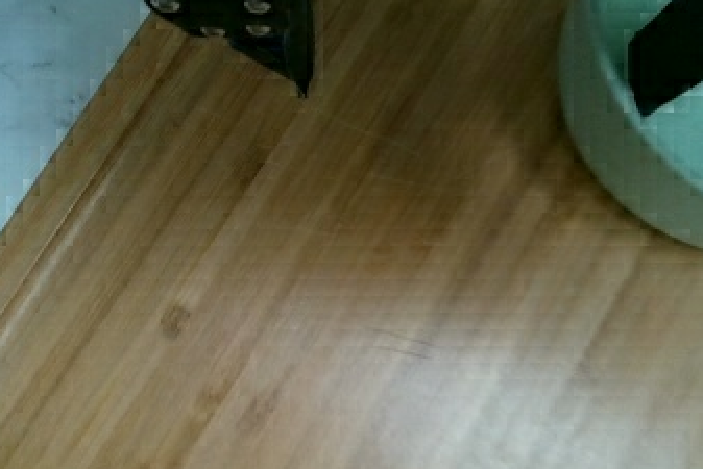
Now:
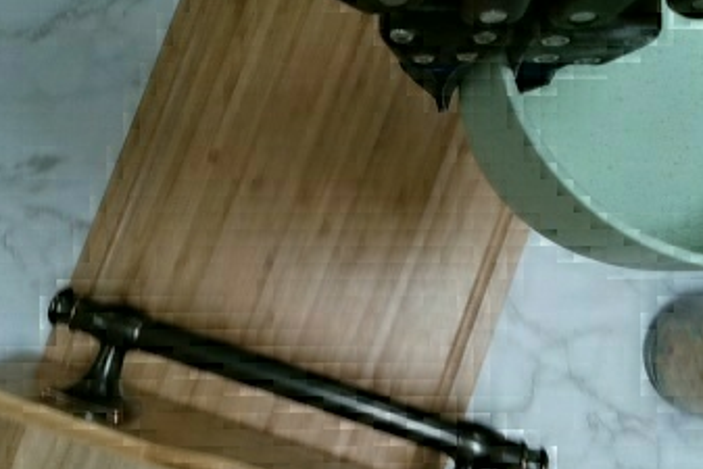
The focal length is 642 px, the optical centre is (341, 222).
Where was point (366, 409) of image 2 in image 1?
out of view
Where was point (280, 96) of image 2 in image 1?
[356, 214]
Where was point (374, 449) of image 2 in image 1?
out of view
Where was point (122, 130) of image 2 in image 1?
[8, 218]
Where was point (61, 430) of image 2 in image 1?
out of view
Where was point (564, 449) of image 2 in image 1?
out of view
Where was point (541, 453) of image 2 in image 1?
out of view
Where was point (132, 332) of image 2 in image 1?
out of view
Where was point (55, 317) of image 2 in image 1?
out of view
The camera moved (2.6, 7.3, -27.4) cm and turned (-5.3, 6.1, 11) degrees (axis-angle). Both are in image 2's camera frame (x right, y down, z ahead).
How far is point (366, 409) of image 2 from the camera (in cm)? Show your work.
In image 1: out of view, so can't triangulate
Depth ≈ 39.1 cm
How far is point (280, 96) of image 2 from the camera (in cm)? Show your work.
In image 1: (356, 214)
Lens distortion: small
Corrected for the turn = (356, 214) rotated by (5.3, -6.1, -11) degrees = (280, 158)
Shift in y = 158 - 96 = 62 px
Pixels from centre = 158 - 222 = -64 px
Depth = (focal length * move down - pixels from centre * move ahead) / shift = (642 * 7.3 - (-64) * (-27.4)) / 62 = (4686.6 - 1753.6) / 62 = 2933 / 62 = 47.3 cm
